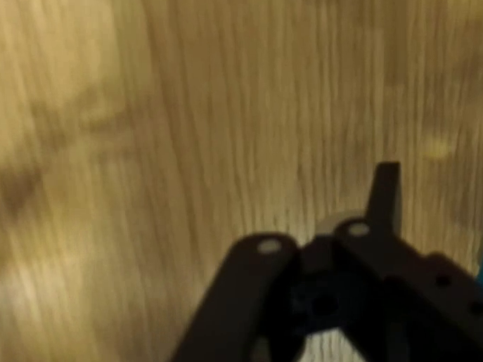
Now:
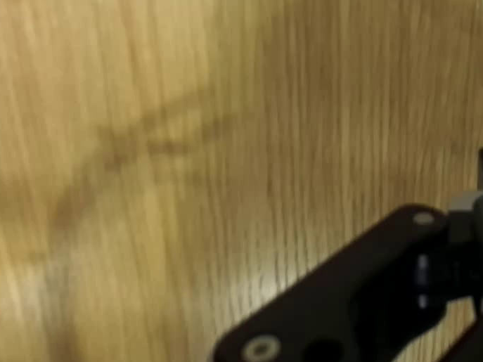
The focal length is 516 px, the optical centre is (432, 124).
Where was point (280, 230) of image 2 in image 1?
[312, 213]
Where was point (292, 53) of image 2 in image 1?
[323, 28]
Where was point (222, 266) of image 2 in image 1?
hidden
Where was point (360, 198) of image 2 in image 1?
hidden
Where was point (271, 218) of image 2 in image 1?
[301, 201]
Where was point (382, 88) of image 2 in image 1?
[417, 63]
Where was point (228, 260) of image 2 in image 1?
hidden
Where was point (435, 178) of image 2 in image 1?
[470, 155]
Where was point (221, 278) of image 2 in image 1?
hidden
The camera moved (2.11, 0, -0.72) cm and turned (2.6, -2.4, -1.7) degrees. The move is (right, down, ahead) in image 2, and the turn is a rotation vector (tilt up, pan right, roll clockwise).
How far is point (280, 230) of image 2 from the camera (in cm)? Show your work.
Match in image 1: (312, 213)
Lens distortion: small
Corrected for the turn = (312, 213) rotated by (-2.6, 2.4, 1.7) degrees = (331, 233)
Shift in x = 331 − 280 = 51 px
Pixels from centre = 331 − 432 = -101 px
Depth = (focal length × move right − pixels from centre × move ahead) / shift = (516 × 2.11 − (-101) × (-0.72)) / 51 = (1088.76 − 72.72) / 51 = 1016.04 / 51 = 19.9 cm
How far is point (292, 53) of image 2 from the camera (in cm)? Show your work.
Match in image 1: (323, 28)
Lens distortion: small
Corrected for the turn = (323, 28) rotated by (-2.6, 2.4, 1.7) degrees = (349, 50)
Shift in x = 349 − 292 = 57 px
Pixels from centre = 349 − 432 = -83 px
Depth = (focal length × move right − pixels from centre × move ahead) / shift = (516 × 2.11 − (-83) × (-0.72)) / 57 = (1088.76 − 59.76) / 57 = 1029 / 57 = 18.1 cm
